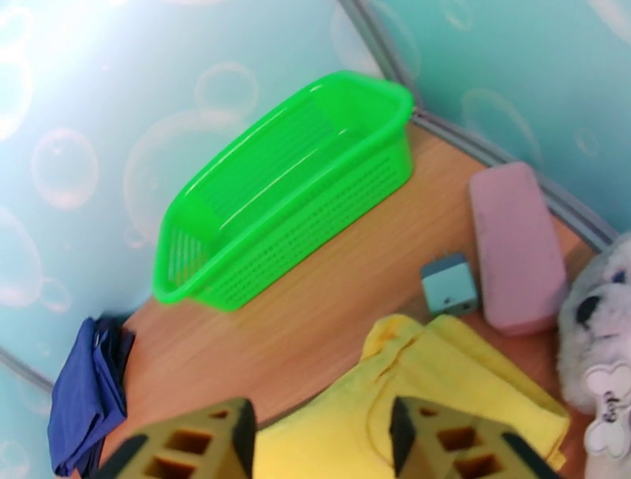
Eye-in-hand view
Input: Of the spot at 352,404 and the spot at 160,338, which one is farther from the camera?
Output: spot at 160,338
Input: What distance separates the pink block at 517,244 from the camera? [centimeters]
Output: 22.0
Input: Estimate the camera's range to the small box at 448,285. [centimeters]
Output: 24.2
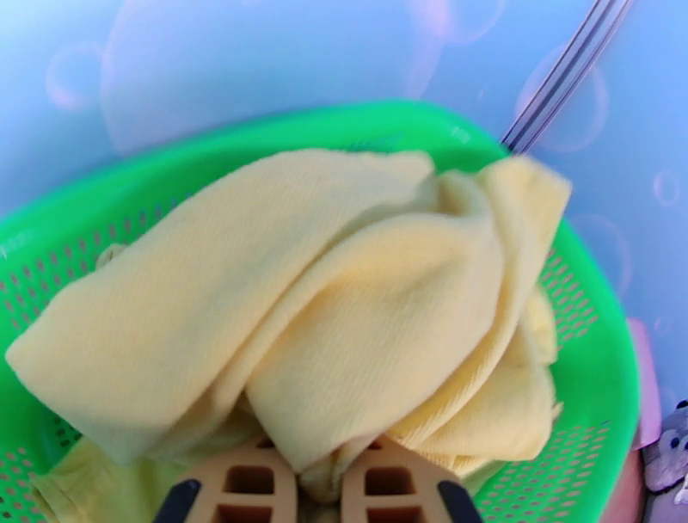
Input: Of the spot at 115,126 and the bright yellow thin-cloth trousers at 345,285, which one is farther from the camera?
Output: spot at 115,126
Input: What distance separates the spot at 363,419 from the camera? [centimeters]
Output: 6.8
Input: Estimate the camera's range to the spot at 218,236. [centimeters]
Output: 9.1
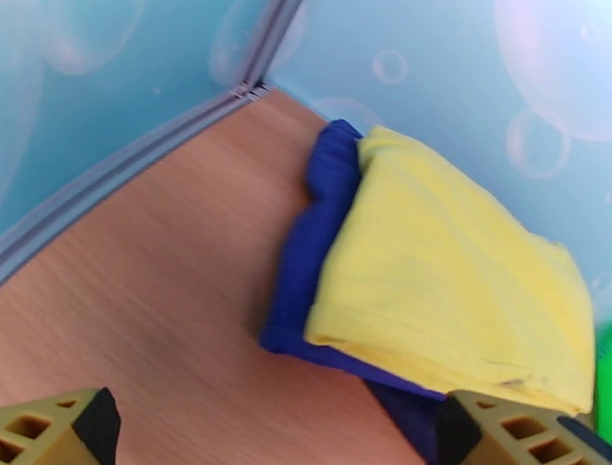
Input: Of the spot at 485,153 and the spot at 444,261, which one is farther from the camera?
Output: spot at 485,153
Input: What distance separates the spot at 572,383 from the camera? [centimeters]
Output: 27.0
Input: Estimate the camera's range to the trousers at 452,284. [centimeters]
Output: 27.1
